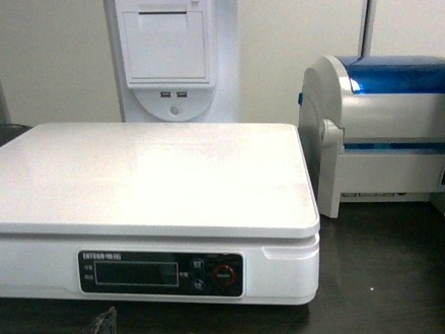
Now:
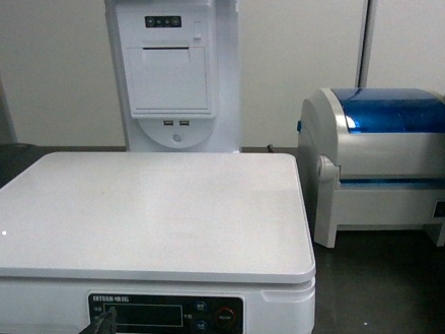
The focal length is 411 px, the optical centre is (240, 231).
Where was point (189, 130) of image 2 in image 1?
[187, 102]
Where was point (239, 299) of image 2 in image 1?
[239, 256]
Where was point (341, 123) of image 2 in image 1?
[345, 85]
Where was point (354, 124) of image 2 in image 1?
[358, 86]
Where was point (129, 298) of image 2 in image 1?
[121, 256]
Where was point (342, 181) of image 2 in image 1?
[346, 145]
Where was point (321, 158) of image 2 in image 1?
[324, 122]
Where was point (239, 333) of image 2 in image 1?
[239, 293]
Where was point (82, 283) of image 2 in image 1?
[71, 240]
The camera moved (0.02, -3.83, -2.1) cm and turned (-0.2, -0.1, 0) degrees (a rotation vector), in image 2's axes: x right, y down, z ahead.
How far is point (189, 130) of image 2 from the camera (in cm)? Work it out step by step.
Same point in image 1: (187, 102)
Lens distortion: small
With the camera's turn undone = (187, 102) rotated by (0.2, 0.1, 0) degrees = (188, 100)
Shift in y = 100 - 130 = -30 px
Pixels from centre = 100 - 231 = -131 px
Depth = (focal length * move down - pixels from centre * move ahead) / shift = (411 * (-3.83) - (-131) * (-2.1)) / (-30) = (-1574.13 - 275.1) / (-30) = -1849.23 / (-30) = 61.6 cm
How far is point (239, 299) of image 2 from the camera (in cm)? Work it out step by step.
Same point in image 1: (239, 256)
Lens distortion: small
With the camera's turn undone = (239, 256) rotated by (0.2, 0.1, 0) degrees = (240, 255)
Shift in y = 255 - 299 = -44 px
Pixels from centre = 255 - 231 = 24 px
Depth = (focal length * move down - pixels from centre * move ahead) / shift = (411 * (-3.83) - 24 * (-2.1)) / (-44) = (-1574.13 - (-50.4)) / (-44) = -1523.73 / (-44) = 34.6 cm
